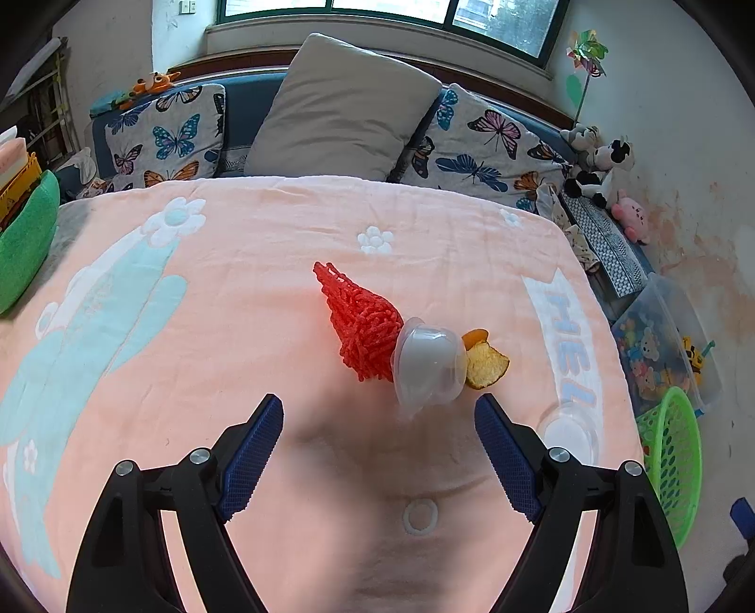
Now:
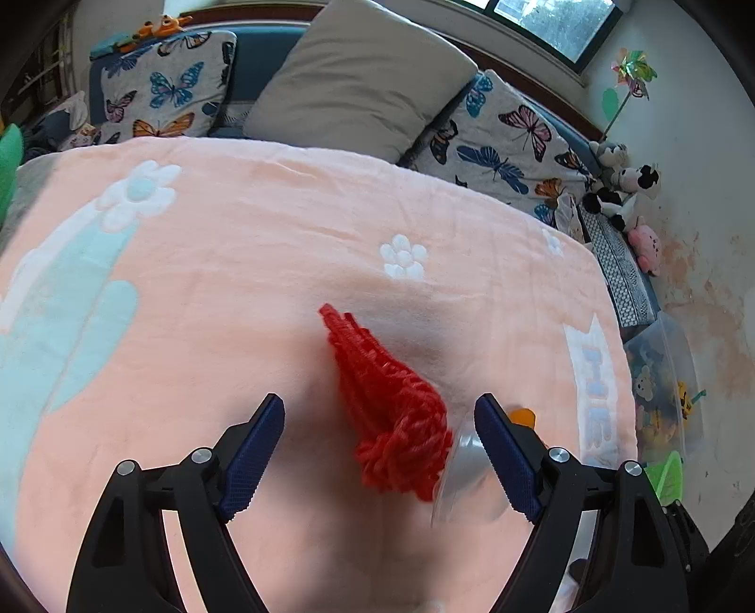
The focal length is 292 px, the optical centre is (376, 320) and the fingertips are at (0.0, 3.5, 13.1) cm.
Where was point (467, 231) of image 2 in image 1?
[426, 217]
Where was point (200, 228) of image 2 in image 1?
[227, 237]
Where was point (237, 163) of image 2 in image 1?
[247, 193]
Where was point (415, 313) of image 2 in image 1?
[383, 273]
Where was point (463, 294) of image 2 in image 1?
[423, 259]
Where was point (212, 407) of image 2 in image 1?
[241, 343]
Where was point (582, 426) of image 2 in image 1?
[552, 356]
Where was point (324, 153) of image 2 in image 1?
[312, 178]
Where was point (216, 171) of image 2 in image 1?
[233, 200]
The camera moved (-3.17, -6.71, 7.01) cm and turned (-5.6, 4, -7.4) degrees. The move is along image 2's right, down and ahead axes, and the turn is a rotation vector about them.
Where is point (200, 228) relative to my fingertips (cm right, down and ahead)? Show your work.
Same point in image 1: (227, 237)
Lens distortion: too large to triangulate
Estimated depth ~ 18.5 cm
Right of the camera ~ -13.4 cm
Down from the camera ~ -7.0 cm
Offset = (right, down, depth) - fingertips = (-13.4, -7.0, 18.5) - (0.0, 3.5, 13.1) = (-13.4, -10.5, 5.4) cm
Between the fingers? no
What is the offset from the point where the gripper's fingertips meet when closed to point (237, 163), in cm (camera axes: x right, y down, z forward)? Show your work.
Same point in image 1: (247, 193)
Lens distortion: large, but it mostly cancels out here
With the camera's turn undone = (247, 193) rotated by (5.6, -4, 7.4) degrees = (235, 134)
Shift in y = 134 - 163 = -29 px
Pixels from centre = 134 - 320 = -186 px
Depth = (focal length * move down - pixels from centre * move ahead) / shift = (292 * (-6.71) - (-186) * 7.01) / (-29) = (-1959.32 - (-1303.86)) / (-29) = -655.46 / (-29) = 22.6 cm
Right of the camera ~ -13.4 cm
Down from the camera ~ -15.1 cm
Offset = (right, down, depth) - fingertips = (-13.4, -15.1, 22.6) - (0.0, 3.5, 13.1) = (-13.4, -18.6, 9.5) cm
Between the fingers? no
